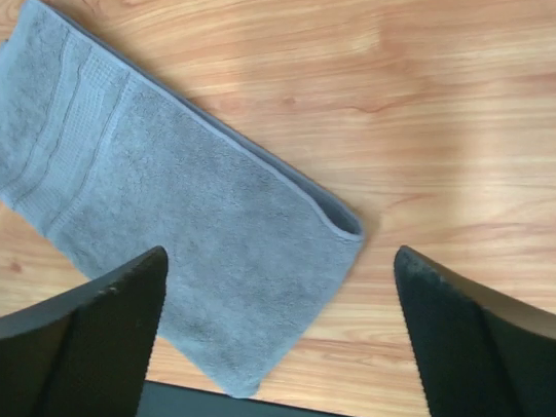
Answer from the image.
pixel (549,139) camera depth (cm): 23.7
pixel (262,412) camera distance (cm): 36.1
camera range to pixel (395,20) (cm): 25.5
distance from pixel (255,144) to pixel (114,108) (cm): 12.5
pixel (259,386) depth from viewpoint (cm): 35.8
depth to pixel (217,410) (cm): 38.0
